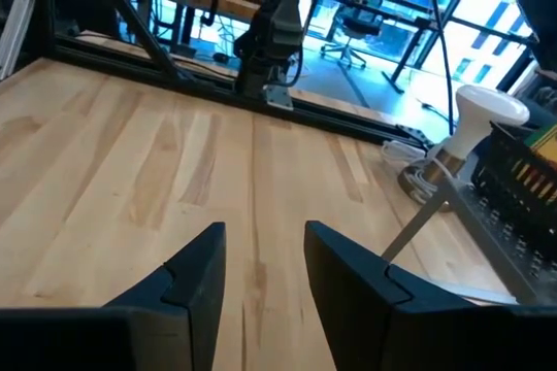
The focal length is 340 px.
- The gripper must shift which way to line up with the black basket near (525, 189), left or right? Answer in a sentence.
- I'd say right.
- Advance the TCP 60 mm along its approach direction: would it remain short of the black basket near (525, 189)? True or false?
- true
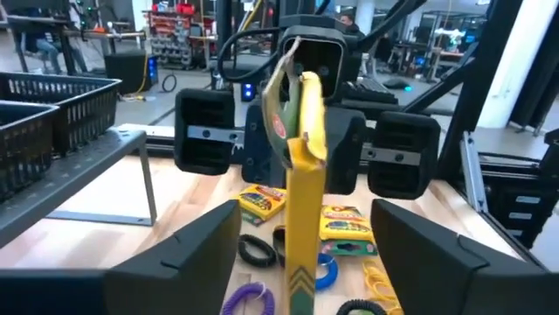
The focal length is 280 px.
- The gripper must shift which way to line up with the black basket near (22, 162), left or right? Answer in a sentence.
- I'd say left.
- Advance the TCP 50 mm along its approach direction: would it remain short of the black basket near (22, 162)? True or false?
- true
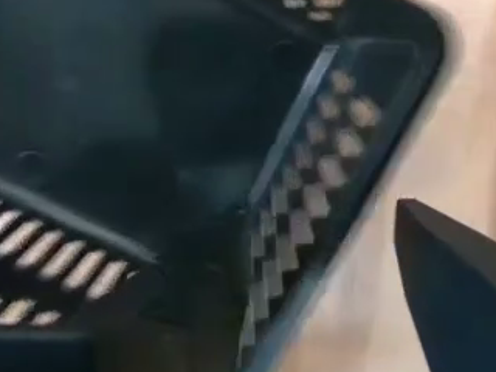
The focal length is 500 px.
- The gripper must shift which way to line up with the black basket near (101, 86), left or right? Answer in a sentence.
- I'd say left.
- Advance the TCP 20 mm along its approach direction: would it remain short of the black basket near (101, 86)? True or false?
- true
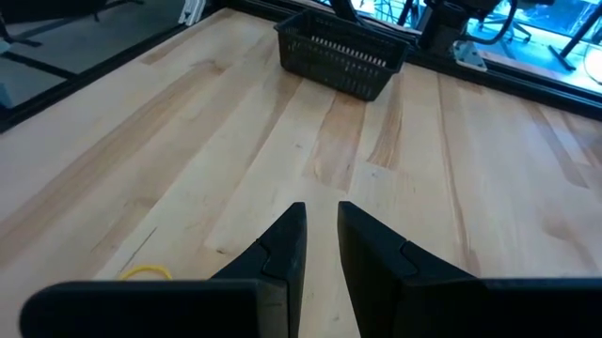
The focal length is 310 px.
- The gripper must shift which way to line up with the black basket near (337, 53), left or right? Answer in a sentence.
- I'd say right.
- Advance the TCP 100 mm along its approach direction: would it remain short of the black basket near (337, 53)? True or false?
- true
